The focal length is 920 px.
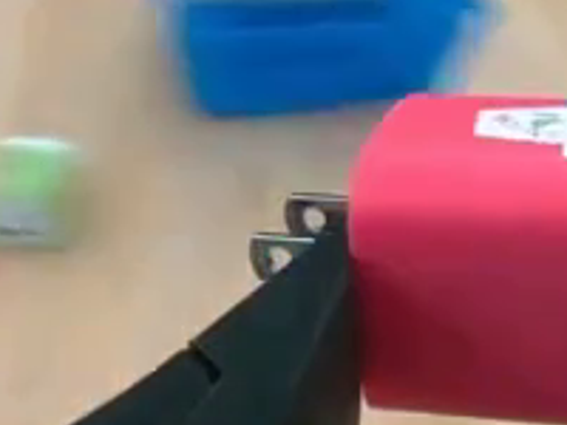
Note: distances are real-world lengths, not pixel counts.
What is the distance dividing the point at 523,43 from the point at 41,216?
0.291 metres

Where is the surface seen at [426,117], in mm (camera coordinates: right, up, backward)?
(16, 11, -103)

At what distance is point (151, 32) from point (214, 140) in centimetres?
9.4

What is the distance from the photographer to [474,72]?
496mm

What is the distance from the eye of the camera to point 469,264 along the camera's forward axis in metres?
0.093

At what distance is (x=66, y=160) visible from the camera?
382 millimetres

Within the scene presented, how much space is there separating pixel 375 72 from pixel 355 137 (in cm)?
3.3

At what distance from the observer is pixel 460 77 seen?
491 millimetres

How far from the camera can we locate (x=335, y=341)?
0.280 ft

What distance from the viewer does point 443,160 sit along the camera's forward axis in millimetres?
94

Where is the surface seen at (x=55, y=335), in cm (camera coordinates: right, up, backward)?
(-8.0, -4.3, -35.7)

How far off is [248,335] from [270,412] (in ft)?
0.042

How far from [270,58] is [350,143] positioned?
0.185 ft

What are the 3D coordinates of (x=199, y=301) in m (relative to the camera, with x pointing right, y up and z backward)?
(-0.030, -0.033, -0.372)

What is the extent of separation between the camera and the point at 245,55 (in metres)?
0.422

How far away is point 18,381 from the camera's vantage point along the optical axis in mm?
342

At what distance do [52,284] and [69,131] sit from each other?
9.2cm

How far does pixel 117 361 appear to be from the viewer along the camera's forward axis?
35.0cm
